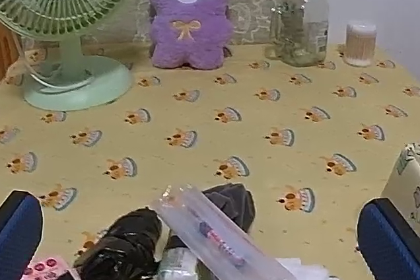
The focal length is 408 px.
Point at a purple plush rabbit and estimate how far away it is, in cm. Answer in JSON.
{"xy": [191, 4], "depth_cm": 64.7}
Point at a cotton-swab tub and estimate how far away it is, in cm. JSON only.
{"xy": [362, 43], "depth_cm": 66.5}
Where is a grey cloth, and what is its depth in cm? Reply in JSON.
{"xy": [233, 202], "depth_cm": 29.3}
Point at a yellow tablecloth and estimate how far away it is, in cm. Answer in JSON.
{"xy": [226, 142], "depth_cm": 46.8}
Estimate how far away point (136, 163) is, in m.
0.43
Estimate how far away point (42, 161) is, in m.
0.43
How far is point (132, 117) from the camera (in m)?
0.53
